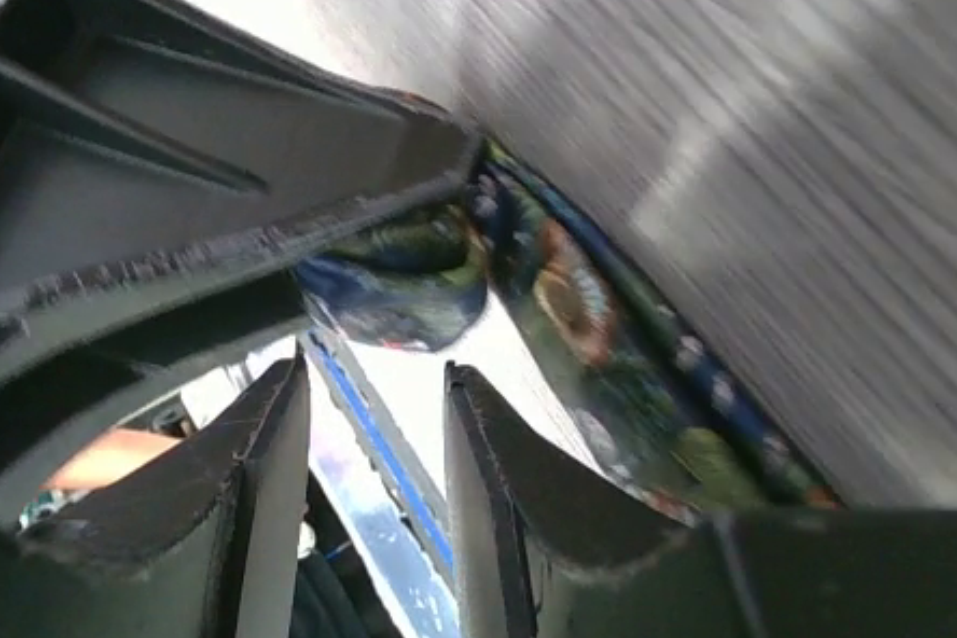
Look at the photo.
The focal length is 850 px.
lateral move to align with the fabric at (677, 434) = 4.5cm to the right
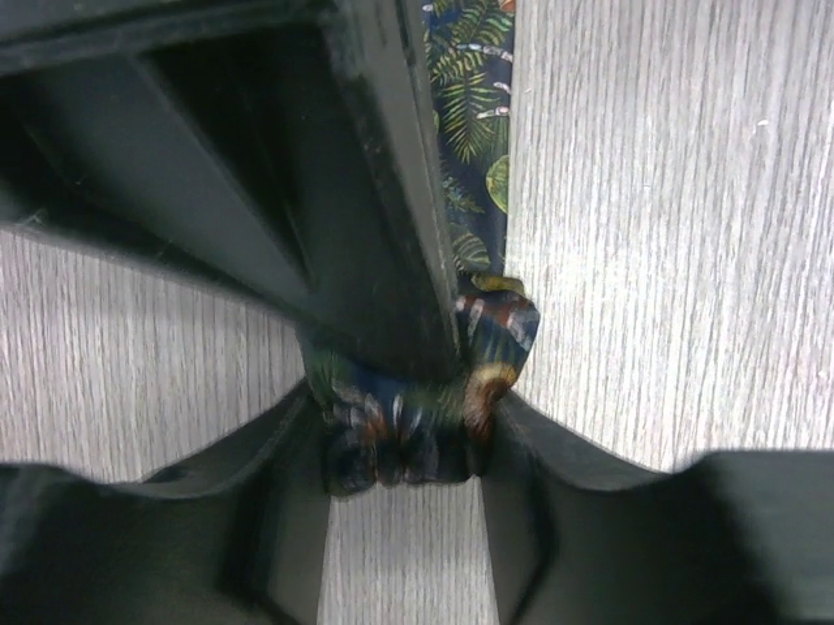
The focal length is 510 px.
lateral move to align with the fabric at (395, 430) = 0.2cm to the left
